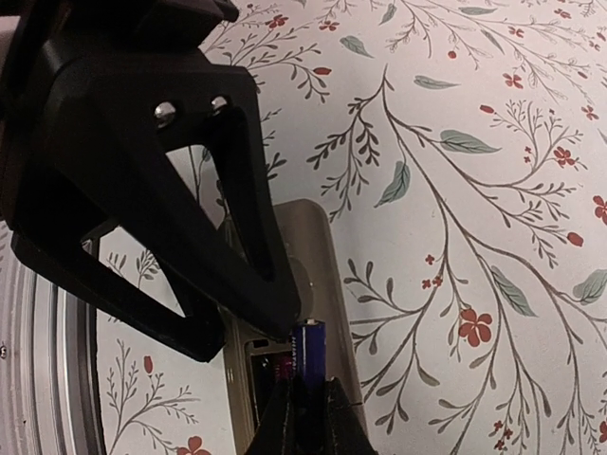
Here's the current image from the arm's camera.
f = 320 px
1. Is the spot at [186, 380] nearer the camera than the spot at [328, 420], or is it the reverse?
The spot at [328, 420]
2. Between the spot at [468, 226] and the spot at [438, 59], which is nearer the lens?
The spot at [468, 226]
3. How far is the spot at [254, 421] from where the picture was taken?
100 millimeters
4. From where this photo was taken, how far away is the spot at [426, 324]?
117 millimeters
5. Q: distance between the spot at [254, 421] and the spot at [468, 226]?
117 millimeters
